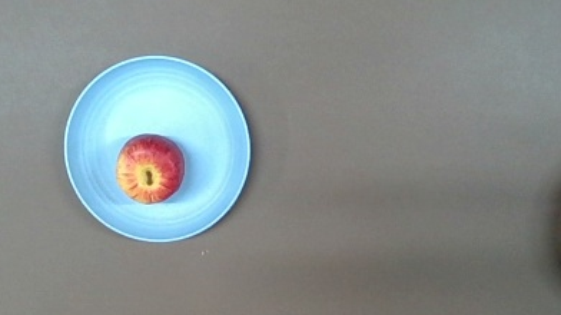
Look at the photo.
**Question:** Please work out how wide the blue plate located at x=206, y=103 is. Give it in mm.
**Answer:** 200 mm

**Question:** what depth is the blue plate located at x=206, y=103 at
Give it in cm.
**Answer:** 60.0 cm

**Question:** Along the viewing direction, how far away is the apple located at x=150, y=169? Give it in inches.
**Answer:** 22.0 in

